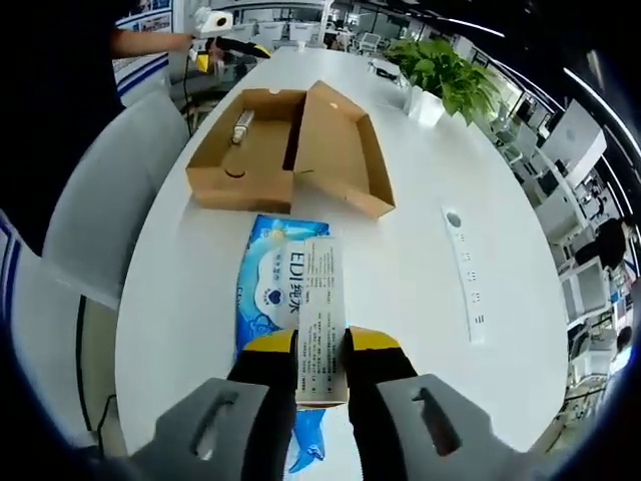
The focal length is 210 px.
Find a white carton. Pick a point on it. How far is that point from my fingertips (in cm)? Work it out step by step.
Where the fingertips would meet: pixel (339, 322), depth ≈ 12.8 cm
White carton: pixel (323, 321), depth ≈ 11.5 cm
Forward = object depth - fingertip depth = 11.5 - 12.8 = -1.3 cm
Right of the fingertips ≈ -1.1 cm
Down from the fingertips ≈ -0.7 cm
Distance = √(forward² + right² + down²) = √((-1.3)² + (-1.1)² + (-0.7)²) = 1.8 cm
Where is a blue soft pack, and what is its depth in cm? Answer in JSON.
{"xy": [277, 301], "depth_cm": 22.4}
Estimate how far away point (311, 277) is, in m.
0.139
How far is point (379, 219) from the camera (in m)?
0.350
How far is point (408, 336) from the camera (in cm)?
25.6
